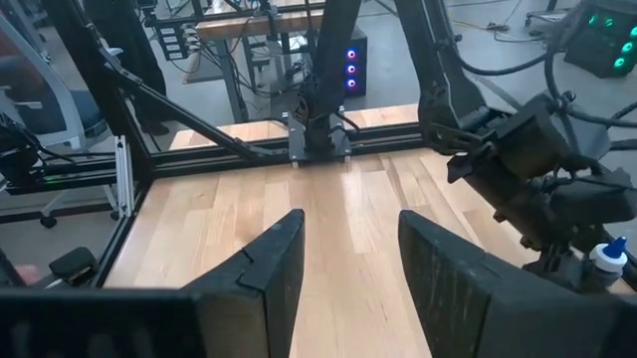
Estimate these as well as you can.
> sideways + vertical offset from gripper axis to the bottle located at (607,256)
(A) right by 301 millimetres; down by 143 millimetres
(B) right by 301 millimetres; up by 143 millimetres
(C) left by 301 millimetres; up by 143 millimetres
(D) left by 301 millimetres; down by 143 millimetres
(A)
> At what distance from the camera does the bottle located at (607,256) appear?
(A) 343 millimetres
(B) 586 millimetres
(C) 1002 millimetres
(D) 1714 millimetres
(A)
